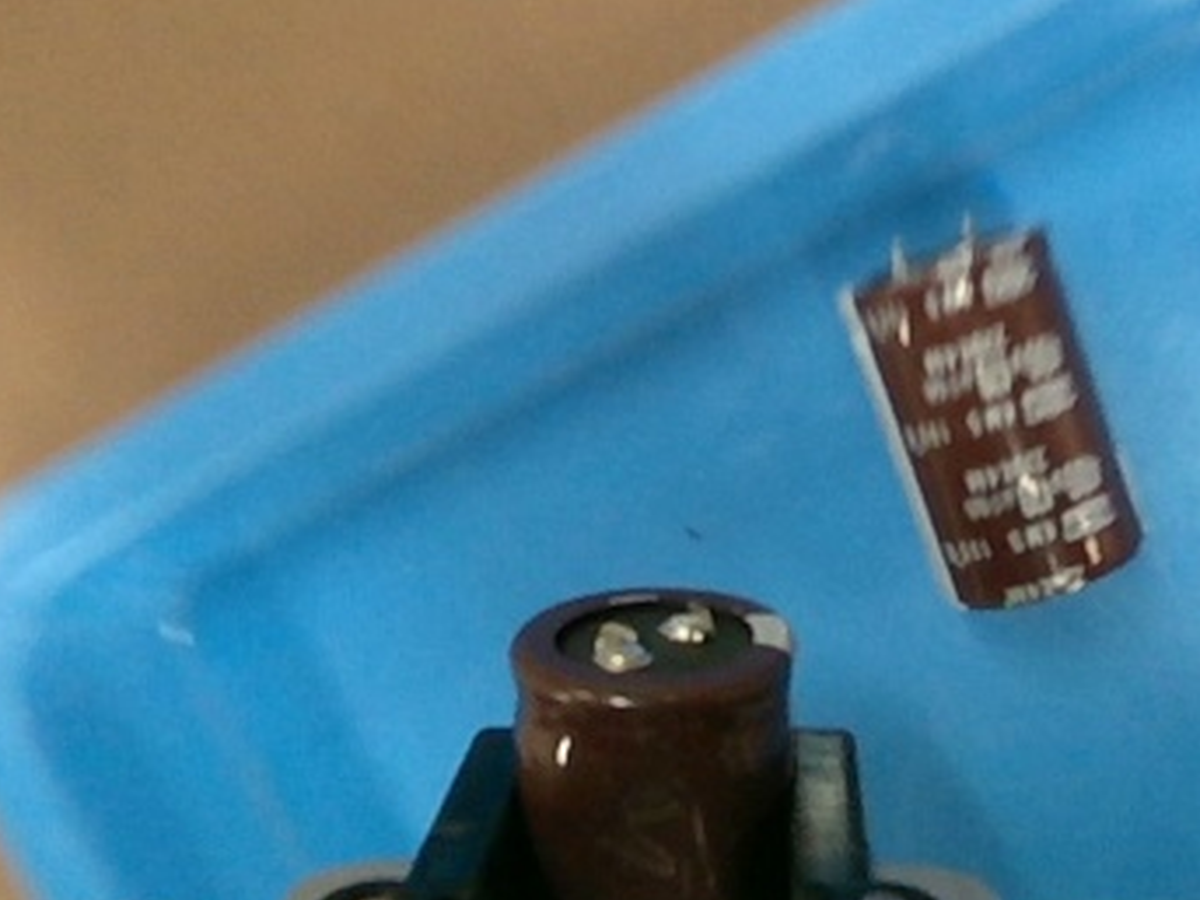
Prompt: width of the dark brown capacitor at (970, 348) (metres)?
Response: Roughly 0.027 m

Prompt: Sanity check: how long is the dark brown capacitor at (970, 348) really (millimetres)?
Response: Roughly 46 mm

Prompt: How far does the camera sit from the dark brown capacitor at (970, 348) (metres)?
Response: Roughly 0.172 m

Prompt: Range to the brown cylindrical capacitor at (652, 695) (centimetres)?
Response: Roughly 13.2 cm

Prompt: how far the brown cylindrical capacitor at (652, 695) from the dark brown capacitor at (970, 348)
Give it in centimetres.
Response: Roughly 6.4 cm

